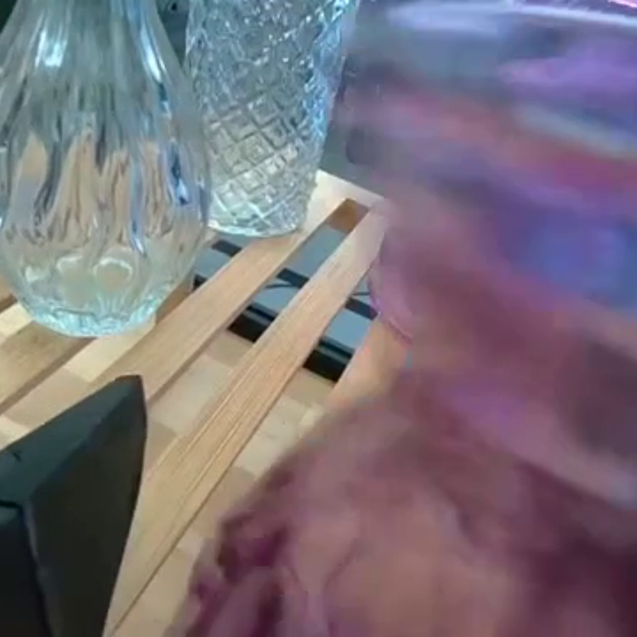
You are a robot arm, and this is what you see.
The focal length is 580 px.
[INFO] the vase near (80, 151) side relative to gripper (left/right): left
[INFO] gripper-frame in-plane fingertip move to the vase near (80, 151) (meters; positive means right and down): (-0.057, -0.046)
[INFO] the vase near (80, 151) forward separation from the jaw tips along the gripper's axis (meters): 0.031
